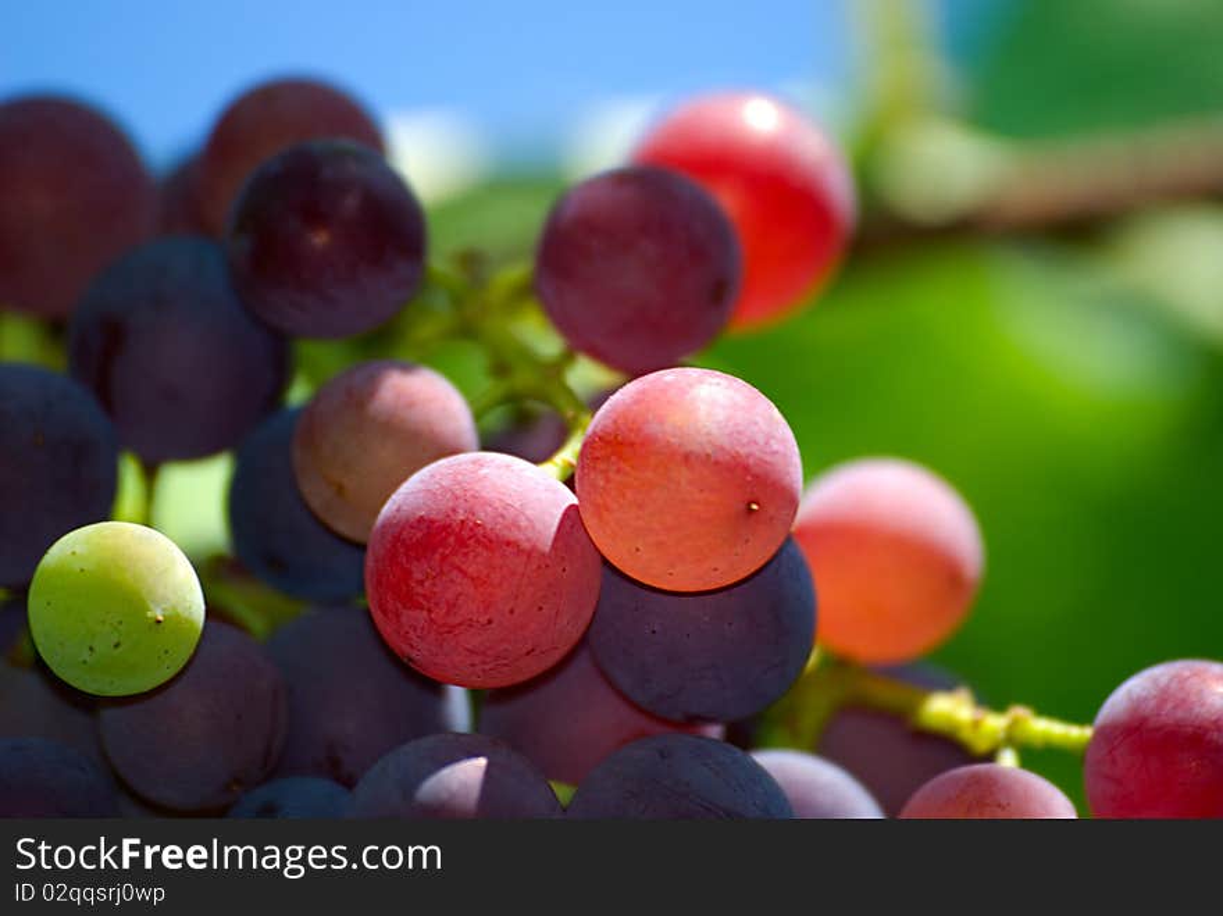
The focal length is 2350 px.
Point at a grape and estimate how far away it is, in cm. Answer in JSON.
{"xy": [571, 717], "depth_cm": 15.8}
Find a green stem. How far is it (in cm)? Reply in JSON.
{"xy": [912, 709], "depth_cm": 17.3}
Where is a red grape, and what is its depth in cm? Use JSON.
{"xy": [763, 192], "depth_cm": 19.6}
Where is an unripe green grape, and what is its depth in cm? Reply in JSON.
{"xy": [116, 609], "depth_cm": 14.1}
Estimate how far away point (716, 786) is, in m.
0.144
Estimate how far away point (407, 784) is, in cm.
14.1
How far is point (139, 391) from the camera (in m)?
0.168
